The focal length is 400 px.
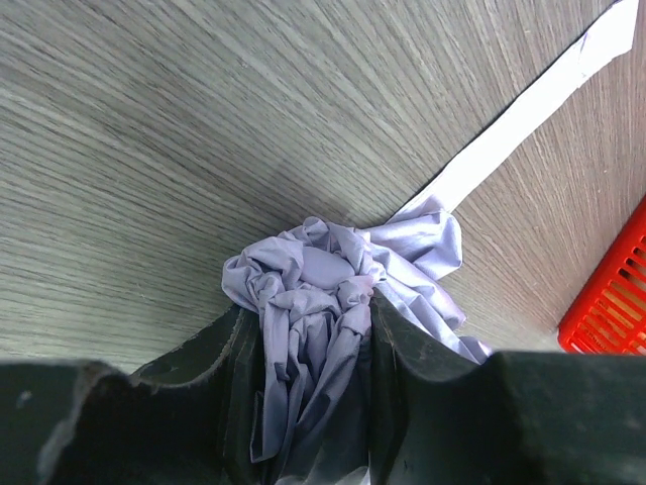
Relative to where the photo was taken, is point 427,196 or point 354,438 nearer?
point 354,438

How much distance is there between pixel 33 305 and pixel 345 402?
0.090m

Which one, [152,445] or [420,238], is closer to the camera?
[152,445]

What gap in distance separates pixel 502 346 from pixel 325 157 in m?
0.354

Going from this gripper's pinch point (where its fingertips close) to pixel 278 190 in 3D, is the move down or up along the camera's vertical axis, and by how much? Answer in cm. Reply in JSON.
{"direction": "up", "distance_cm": 3.6}

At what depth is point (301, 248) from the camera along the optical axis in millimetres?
129

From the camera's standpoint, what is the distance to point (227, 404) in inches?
2.96

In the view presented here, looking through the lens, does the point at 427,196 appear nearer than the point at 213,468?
No

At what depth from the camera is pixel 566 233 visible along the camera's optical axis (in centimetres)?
31.6

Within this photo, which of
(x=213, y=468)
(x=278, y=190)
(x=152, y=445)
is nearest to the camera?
(x=152, y=445)

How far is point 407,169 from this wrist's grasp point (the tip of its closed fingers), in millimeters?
63

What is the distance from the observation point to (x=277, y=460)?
0.352 feet

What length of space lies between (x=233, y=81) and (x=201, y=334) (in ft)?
0.214

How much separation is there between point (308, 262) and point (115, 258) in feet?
0.185

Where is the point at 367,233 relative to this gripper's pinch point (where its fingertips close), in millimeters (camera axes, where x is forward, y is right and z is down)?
(11, 21, -23)

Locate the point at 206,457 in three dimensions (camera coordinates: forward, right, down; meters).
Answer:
(0.066, -0.020, 0.036)

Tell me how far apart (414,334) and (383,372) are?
1.5cm

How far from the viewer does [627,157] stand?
293mm

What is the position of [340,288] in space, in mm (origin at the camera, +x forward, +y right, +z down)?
(122, 5, 13)

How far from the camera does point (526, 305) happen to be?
0.369 meters

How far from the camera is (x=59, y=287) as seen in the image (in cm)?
10.8

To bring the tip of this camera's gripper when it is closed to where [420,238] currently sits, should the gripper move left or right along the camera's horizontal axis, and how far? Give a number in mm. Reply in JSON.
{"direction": "right", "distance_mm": 49}

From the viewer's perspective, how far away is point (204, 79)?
0.099 m

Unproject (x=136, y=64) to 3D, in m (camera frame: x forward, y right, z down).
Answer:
(0.089, -0.042, -0.041)

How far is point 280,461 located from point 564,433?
9.3cm

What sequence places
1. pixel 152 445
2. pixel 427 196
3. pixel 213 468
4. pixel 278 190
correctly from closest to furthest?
1. pixel 152 445
2. pixel 213 468
3. pixel 278 190
4. pixel 427 196

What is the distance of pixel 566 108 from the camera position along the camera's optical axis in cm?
20.4
